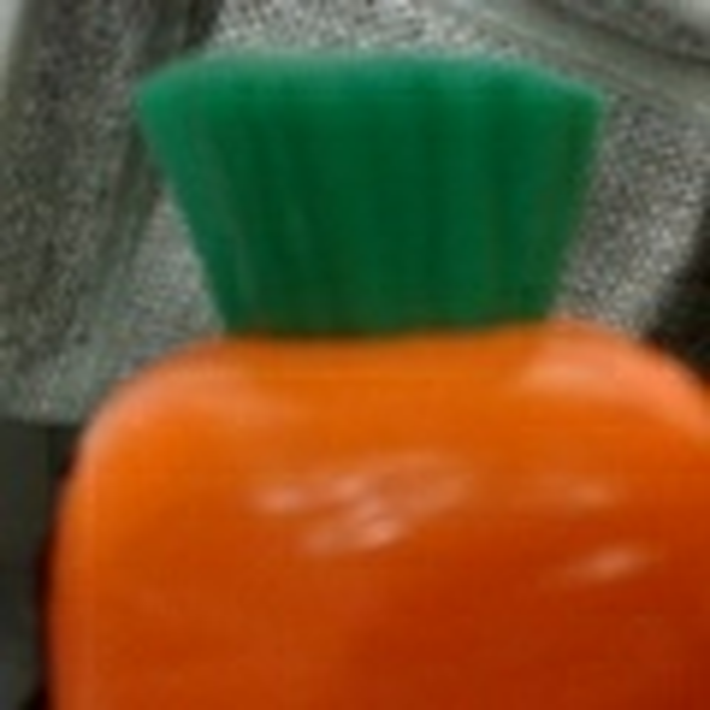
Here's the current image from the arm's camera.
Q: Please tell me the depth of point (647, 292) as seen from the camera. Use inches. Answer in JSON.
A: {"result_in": 8.0}
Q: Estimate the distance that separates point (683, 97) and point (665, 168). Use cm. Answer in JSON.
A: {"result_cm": 1.5}
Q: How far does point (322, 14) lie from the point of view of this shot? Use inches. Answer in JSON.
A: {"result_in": 6.4}
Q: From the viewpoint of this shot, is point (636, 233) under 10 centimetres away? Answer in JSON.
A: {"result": false}
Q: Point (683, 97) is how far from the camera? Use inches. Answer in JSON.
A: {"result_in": 7.8}
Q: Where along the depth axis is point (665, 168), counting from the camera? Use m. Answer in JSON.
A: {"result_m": 0.203}
